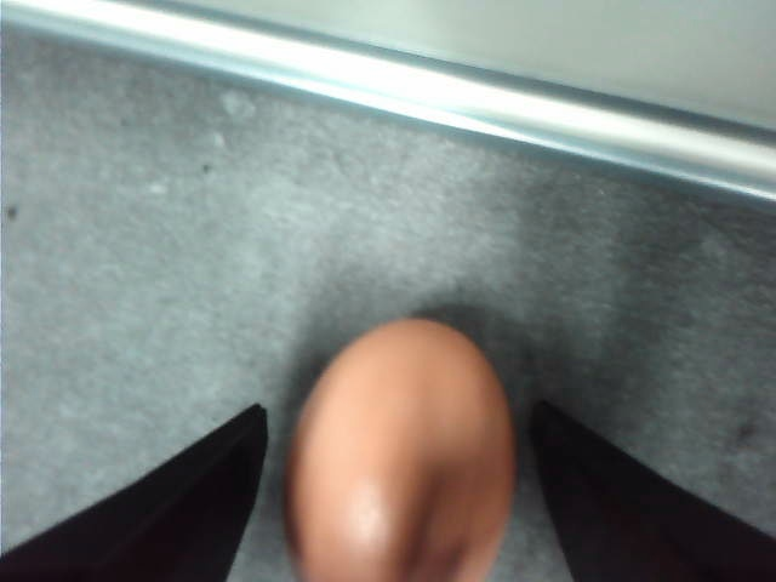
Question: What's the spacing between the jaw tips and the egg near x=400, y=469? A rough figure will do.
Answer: Roughly 3 cm.

